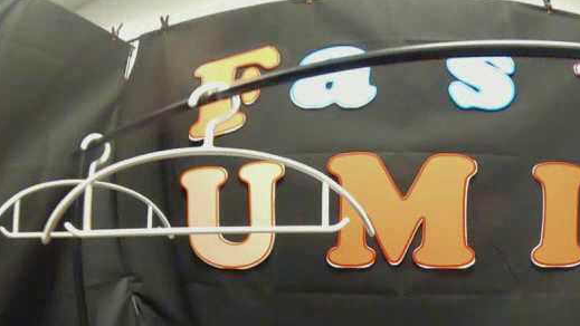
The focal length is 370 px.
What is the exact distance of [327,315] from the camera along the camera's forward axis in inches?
32.98

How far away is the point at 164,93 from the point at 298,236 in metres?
0.74

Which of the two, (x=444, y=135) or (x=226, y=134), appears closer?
(x=444, y=135)

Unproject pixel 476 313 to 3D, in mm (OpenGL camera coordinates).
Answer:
(452, -406, -714)

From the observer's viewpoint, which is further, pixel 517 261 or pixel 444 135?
pixel 444 135

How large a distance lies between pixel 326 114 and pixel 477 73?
442 millimetres

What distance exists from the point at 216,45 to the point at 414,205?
0.90 meters

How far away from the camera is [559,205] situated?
2.379 feet

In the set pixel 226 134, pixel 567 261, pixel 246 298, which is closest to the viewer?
pixel 567 261

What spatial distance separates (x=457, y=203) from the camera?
803 mm

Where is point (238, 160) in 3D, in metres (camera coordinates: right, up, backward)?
(-0.149, 0.014, -1.045)

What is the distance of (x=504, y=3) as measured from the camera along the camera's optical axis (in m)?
0.95

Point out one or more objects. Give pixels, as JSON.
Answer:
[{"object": "white hangers", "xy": [173, 198]}]

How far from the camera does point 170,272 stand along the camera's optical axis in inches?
40.91

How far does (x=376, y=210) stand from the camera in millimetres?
861

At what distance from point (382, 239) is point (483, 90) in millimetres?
544

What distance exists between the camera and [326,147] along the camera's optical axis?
960 millimetres

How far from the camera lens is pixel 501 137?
0.82m
